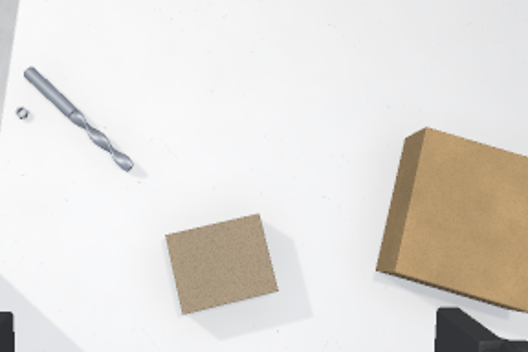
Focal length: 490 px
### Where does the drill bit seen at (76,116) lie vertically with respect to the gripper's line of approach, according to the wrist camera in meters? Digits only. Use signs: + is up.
0.057

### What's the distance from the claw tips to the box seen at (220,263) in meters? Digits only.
0.281

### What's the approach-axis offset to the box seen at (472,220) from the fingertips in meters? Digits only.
0.270

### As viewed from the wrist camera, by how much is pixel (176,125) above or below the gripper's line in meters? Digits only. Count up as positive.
0.048

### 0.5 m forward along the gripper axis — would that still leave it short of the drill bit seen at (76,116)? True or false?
False.

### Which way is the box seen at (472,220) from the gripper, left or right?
right

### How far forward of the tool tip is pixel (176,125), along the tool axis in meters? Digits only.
0.334

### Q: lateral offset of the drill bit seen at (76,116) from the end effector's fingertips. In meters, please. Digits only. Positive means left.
0.113

